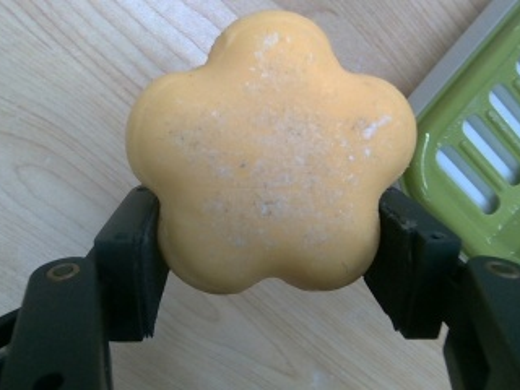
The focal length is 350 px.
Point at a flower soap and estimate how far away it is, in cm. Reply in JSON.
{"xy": [272, 153], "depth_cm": 7.0}
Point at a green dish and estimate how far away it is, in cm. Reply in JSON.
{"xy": [515, 163], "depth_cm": 16.0}
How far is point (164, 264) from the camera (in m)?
0.088
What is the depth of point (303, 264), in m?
0.076
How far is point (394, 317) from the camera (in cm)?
7.8
